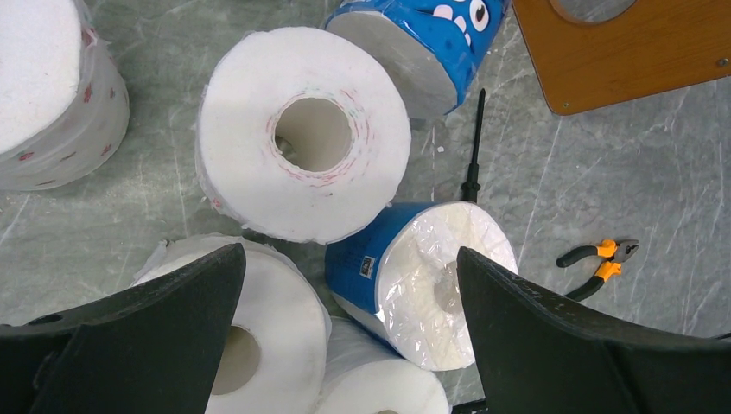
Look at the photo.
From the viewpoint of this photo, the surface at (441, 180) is 0.362m away.
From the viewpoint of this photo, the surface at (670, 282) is 0.537m away.
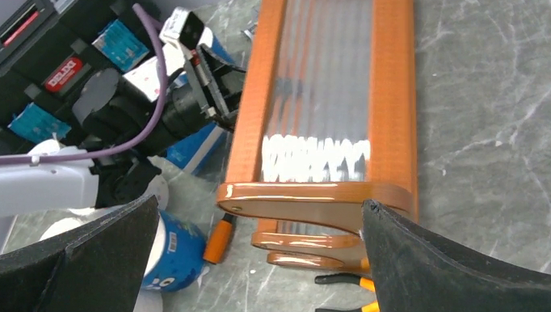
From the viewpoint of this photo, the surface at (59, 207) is 0.379m away.
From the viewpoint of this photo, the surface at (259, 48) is 0.261m away.
